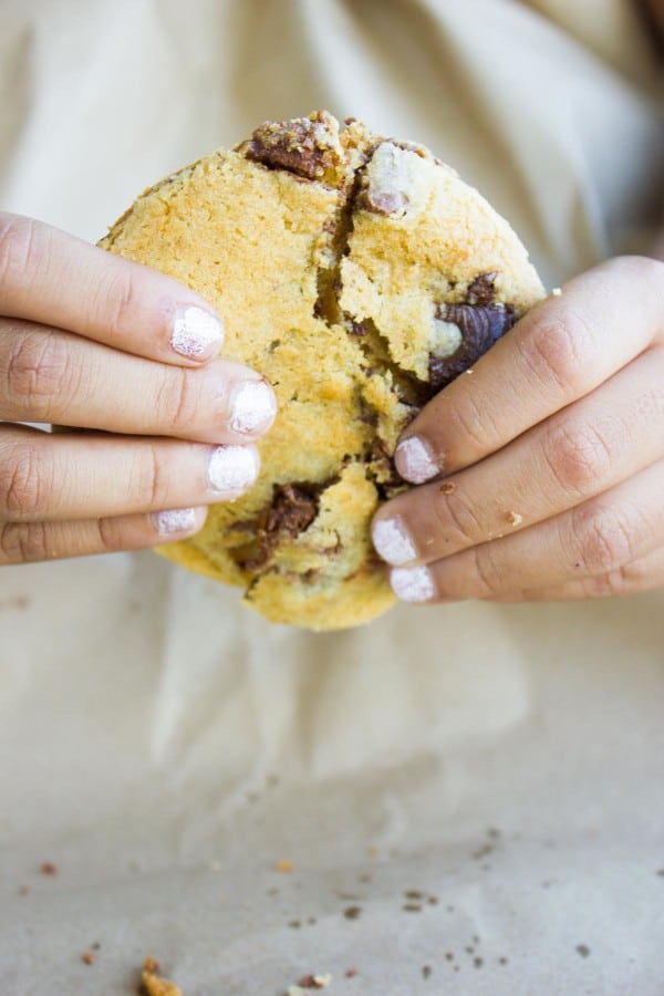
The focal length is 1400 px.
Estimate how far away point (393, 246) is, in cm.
20.5
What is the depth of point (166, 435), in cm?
20.8
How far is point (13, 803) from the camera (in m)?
0.27
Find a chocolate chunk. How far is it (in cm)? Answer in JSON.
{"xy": [279, 522], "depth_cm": 22.6}
